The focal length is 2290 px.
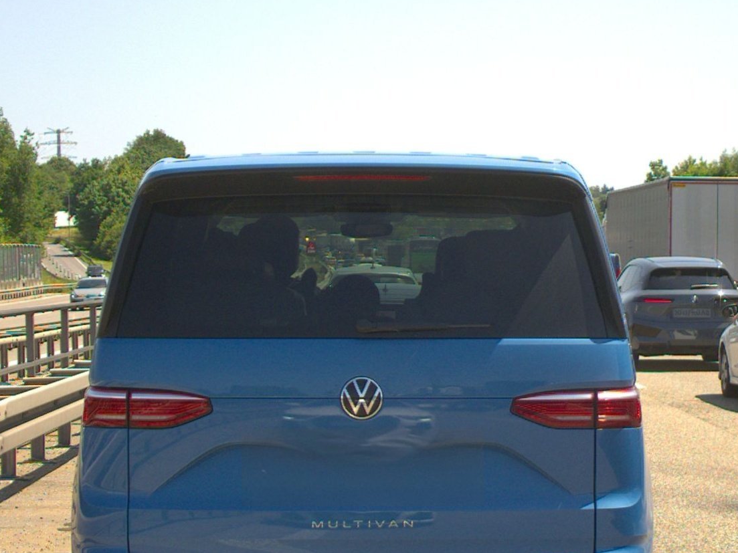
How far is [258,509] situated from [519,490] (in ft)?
2.65

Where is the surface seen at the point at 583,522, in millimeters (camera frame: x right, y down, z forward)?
(664, 756, 7066)

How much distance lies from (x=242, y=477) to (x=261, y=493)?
76mm

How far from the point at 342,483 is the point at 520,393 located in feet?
2.01

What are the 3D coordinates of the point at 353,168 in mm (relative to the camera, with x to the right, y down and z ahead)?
(-51, -355, 7554)

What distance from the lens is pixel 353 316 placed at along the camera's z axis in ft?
24.5

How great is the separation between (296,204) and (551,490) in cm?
118

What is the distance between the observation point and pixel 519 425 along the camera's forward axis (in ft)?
23.1

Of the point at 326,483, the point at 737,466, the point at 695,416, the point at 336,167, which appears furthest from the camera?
the point at 695,416

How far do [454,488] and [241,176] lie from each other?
117 cm

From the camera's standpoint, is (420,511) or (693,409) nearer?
(420,511)

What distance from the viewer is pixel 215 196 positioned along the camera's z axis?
7147 millimetres

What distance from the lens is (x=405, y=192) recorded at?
277 inches

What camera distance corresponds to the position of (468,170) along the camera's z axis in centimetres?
731

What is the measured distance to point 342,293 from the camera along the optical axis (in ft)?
23.1

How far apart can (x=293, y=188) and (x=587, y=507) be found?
52.6 inches

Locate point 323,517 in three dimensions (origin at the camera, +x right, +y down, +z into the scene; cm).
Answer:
(-14, 74, 702)

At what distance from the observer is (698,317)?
33.4 meters

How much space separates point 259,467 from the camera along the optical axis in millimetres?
7115

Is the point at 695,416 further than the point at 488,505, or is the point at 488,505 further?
the point at 695,416

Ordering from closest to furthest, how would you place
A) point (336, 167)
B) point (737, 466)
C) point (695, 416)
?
point (336, 167) < point (737, 466) < point (695, 416)

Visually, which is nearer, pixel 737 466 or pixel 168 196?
pixel 168 196

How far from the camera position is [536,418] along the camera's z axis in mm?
7014
